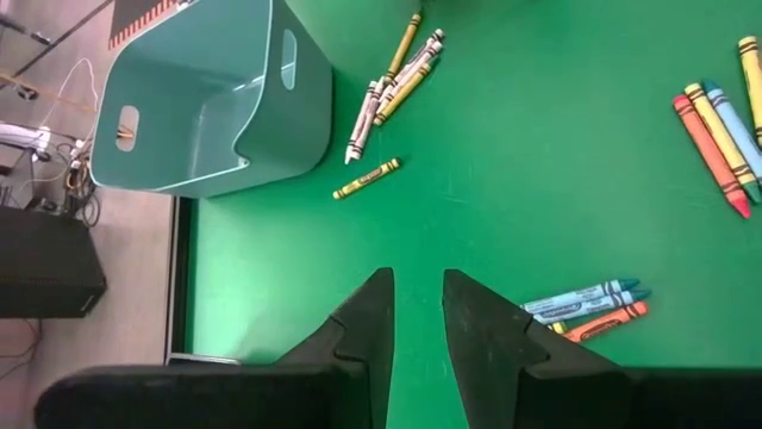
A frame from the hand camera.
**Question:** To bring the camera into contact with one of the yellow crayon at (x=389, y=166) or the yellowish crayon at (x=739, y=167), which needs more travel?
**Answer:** The yellow crayon

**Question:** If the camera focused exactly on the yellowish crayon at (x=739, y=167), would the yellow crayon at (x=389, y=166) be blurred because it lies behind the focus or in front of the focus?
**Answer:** Behind the focus

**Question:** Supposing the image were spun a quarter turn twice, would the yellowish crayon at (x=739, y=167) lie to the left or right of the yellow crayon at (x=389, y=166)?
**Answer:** Left

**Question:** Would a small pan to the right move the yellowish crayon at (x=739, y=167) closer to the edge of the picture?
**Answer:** No

